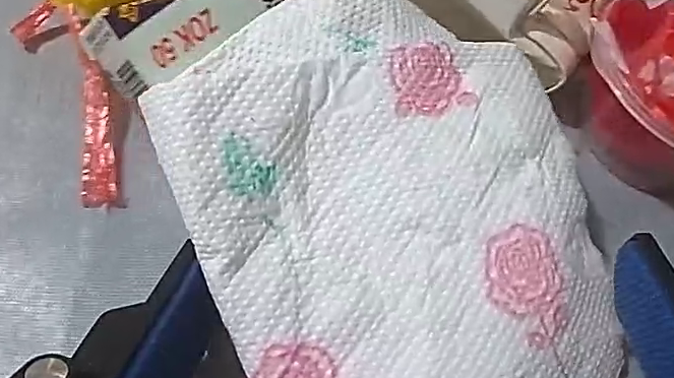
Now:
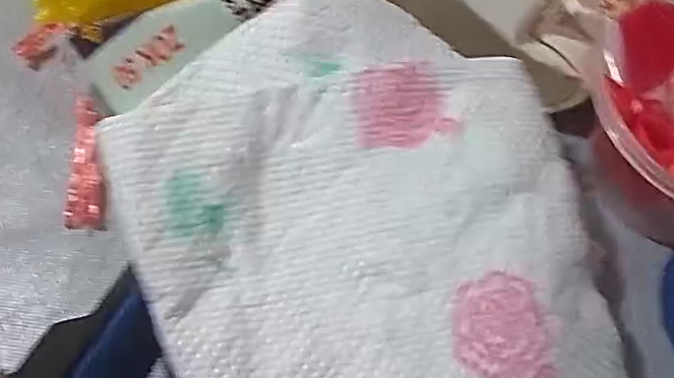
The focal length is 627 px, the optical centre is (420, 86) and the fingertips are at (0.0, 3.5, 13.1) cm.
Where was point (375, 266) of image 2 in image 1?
[414, 220]
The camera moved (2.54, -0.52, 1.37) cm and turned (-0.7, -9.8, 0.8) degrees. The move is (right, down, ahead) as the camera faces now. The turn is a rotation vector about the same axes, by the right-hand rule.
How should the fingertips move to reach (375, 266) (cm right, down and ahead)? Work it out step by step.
Same point in image 1: (414, 220)
Lens distortion: small
Without the rotation = (414, 220) rotated by (0.7, 9.8, -0.8) degrees = (524, 213)
Parallax in x = 524 - 375 = 149 px
Pixels from centre = 524 - 420 = 104 px
Depth = (focal length × move right - pixels from centre × move ahead) / parallax = (627 × 2.54 - 104 × 1.37) / 149 = (1592.58 - 142.48) / 149 = 1450.1 / 149 = 9.7 cm
Right of the camera = (x - centre x) × depth / focal length = (375 - 420) × 9.7 / 627 = -0.7 cm
Down from the camera = (y - centre y) × depth / focal length = (266 - 86) × 9.7 / 627 = 2.8 cm
Offset = (right, down, depth) - fingertips = (-0.7, 2.8, 9.7) - (0.0, 3.5, 13.1) = (-0.7, -0.7, -3.4) cm
If I closed now, would that point be between the fingertips? maybe
